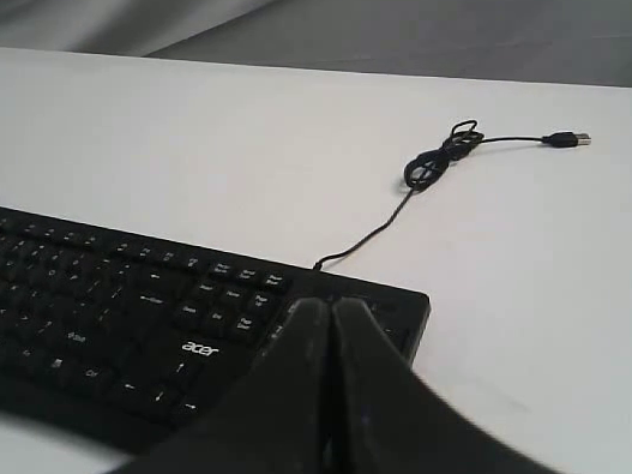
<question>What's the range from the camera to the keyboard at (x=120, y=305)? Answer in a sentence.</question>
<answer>Along the camera's viewing axis, the keyboard at (x=120, y=305) is 37.2 centimeters out.</answer>
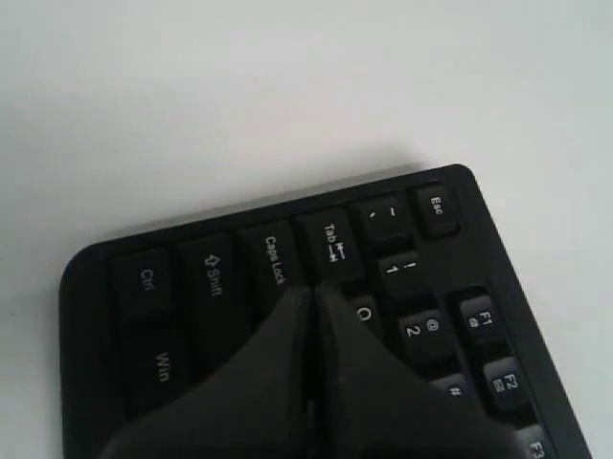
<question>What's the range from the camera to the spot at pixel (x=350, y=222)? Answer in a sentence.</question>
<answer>Along the camera's viewing axis, the spot at pixel (x=350, y=222) is 15.3 centimeters out.</answer>
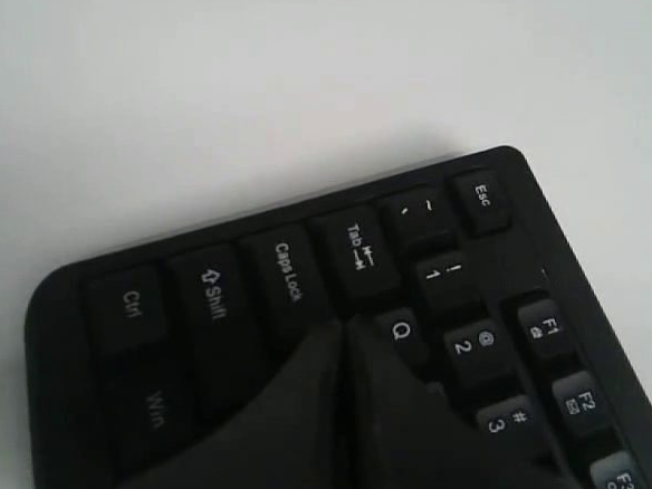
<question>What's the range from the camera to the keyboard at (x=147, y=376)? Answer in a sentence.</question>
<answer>Along the camera's viewing axis, the keyboard at (x=147, y=376) is 12.7 centimeters out.</answer>
